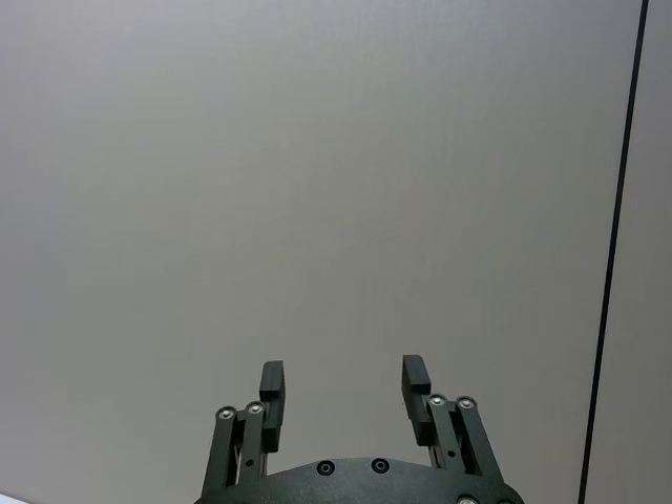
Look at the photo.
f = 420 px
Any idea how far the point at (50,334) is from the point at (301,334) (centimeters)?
27.6
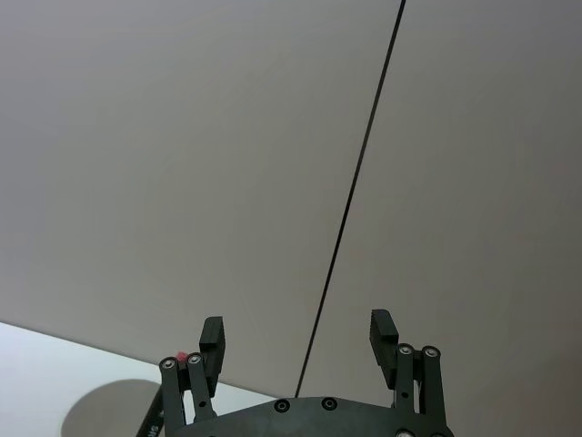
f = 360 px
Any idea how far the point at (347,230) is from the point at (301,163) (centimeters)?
9.2
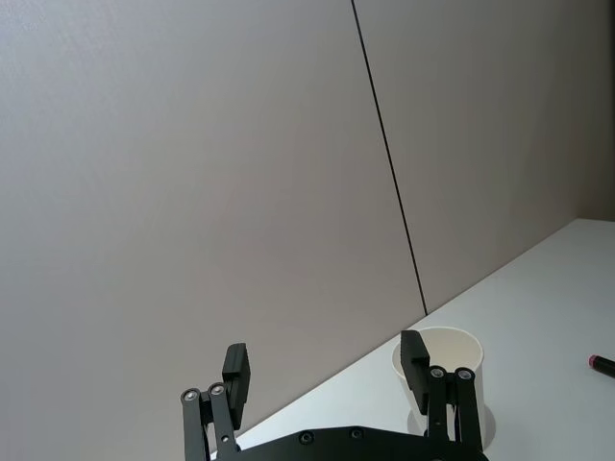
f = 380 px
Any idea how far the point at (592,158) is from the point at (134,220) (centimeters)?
85.9
